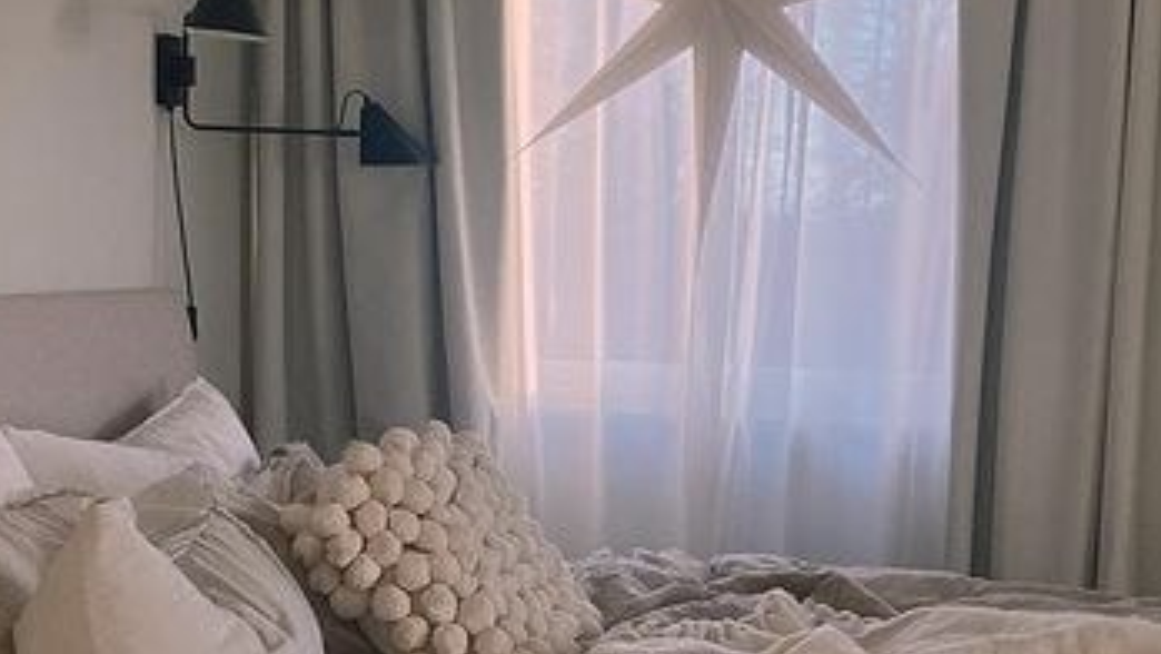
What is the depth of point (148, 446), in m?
3.28
